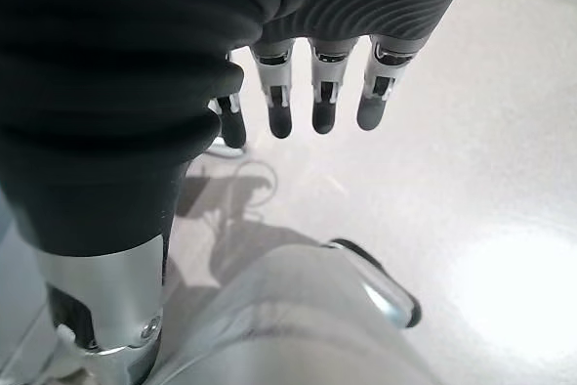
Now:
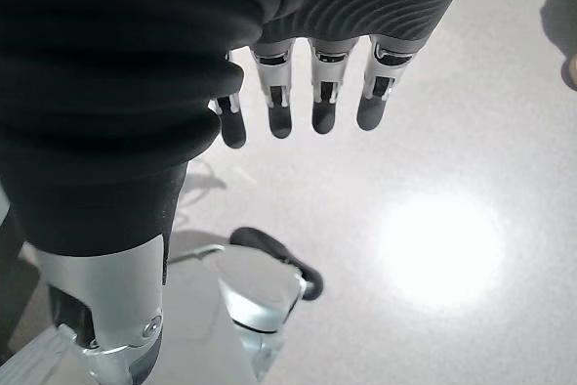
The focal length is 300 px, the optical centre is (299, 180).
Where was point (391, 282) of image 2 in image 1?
[503, 325]
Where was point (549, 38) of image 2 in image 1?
out of view
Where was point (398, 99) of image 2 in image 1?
[529, 121]
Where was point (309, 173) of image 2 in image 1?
[415, 192]
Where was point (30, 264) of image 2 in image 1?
hidden
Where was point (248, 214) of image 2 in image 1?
[345, 226]
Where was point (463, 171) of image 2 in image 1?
out of view
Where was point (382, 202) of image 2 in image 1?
[498, 234]
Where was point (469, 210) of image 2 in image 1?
out of view
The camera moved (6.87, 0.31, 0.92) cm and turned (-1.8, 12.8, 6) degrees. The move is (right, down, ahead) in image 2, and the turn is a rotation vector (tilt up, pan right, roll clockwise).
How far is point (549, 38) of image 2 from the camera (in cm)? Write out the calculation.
In image 1: out of view, so can't triangulate
Depth ≈ 57.3 cm
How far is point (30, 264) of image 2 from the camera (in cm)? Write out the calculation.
In image 1: hidden, so can't triangulate
Depth ≈ 62.7 cm
